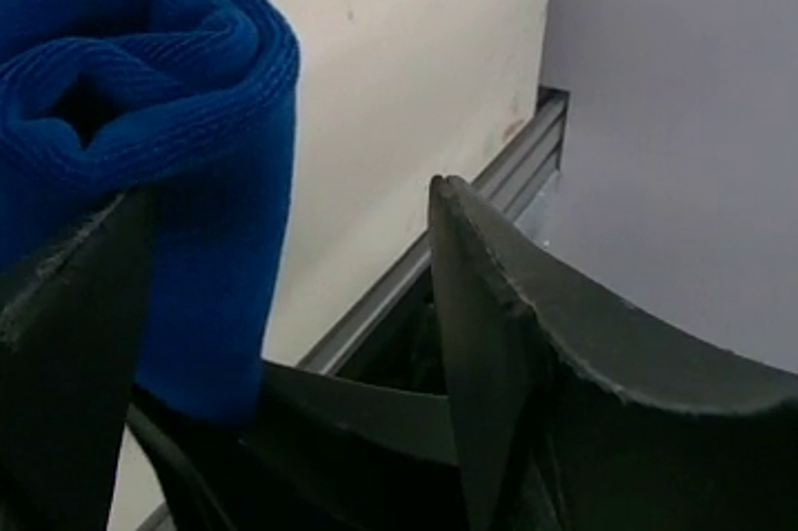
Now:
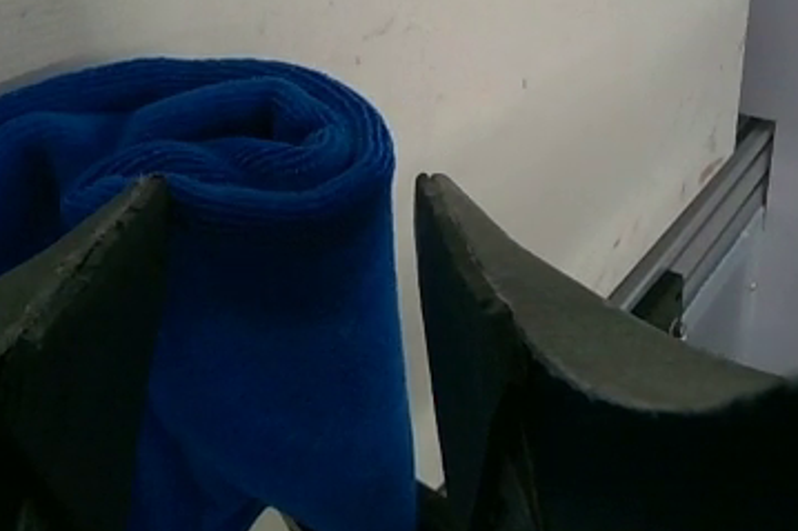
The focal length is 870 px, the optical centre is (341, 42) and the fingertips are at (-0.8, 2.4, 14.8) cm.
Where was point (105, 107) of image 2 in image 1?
out of view
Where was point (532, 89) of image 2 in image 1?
[358, 23]
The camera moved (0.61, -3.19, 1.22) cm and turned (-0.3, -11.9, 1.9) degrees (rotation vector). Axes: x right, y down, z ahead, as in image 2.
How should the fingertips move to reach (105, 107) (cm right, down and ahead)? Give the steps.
Match in image 1: out of view, so can't triangulate
Depth ~ 18.7 cm
Right of the camera = (x - centre x) * depth / focal length = (105 - 341) * 18.7 / 870 = -5.1 cm
Down from the camera = (y - centre y) * depth / focal length = (107 - 42) * 18.7 / 870 = 1.4 cm
From the fingertips = (right, down, depth) - fingertips = (-5.1, 1.4, 18.7) - (-0.8, 2.4, 14.8) = (-4.3, -1.0, 3.9) cm
Would the fingertips close on that exact spot? no
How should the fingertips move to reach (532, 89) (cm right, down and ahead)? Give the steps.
Match in image 1: (358, 23)
Lens distortion: small
With the camera's turn undone = (358, 23) rotated by (0.3, 11.9, -1.9) degrees = (541, 14)
Parallax in y = 14 - 89 = -75 px
Pixels from centre = 14 - 42 = -28 px
Depth = (focal length * move down - pixels from centre * move ahead) / parallax = (870 * (-3.19) - (-28) * 1.22) / (-75) = (-2775.3 - (-34.16)) / (-75) = -2741.14 / (-75) = 36.5 cm
Right of the camera = (x - centre x) * depth / focal length = (532 - 341) * 36.5 / 870 = 8.0 cm
Down from the camera = (y - centre y) * depth / focal length = (89 - 42) * 36.5 / 870 = 2.0 cm
From the fingertips = (right, down, depth) - fingertips = (8.0, 2.0, 36.5) - (-0.8, 2.4, 14.8) = (8.8, -0.4, 21.7) cm
Would the fingertips close on that exact spot? no
